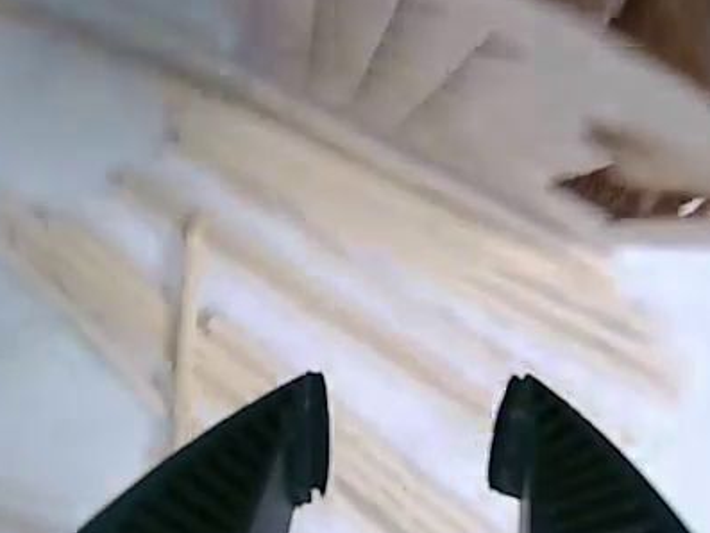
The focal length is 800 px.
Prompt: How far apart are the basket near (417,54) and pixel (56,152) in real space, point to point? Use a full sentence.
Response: The real-world distance between the basket near (417,54) and pixel (56,152) is approximately 0.122 metres.

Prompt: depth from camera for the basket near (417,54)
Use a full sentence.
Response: In this image, the depth of the basket near (417,54) is roughly 0.185 metres.

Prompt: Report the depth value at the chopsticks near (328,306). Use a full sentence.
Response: By my estimate, the chopsticks near (328,306) are 0.256 metres from the camera.

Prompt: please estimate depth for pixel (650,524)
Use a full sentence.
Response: The scene depth at pixel (650,524) is 0.096 metres.

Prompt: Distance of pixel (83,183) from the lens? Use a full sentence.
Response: The image puts pixel (83,183) at a depth of 0.247 metres.

